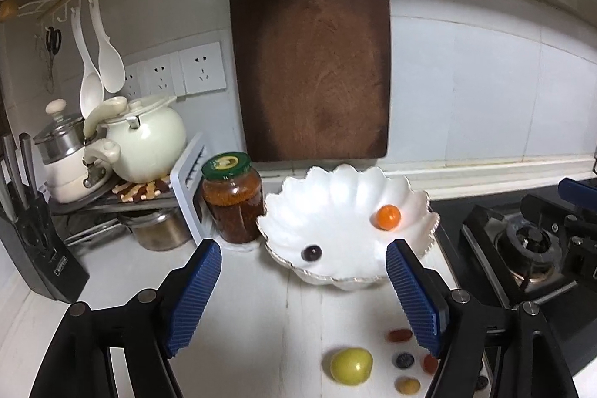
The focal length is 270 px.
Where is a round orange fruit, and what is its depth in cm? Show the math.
Position in the image: (388, 217)
Edges: (378, 227), (397, 208)
Size in pixels = √((397 − 378)² + (227 − 208)²) = 27 px
Physical size ≈ 4.6 cm
Depth = focal length × physical size ÷ size in pixels = 270 × 4.6 ÷ 27 = 46.0 cm
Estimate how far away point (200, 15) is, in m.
0.398
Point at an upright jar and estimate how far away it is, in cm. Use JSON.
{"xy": [233, 199], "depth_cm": 40.1}
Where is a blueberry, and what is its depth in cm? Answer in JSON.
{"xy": [403, 360], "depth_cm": 23.9}
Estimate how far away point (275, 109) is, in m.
0.462
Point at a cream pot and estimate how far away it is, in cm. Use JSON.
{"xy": [150, 142], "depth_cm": 37.5}
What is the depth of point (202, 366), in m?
0.256
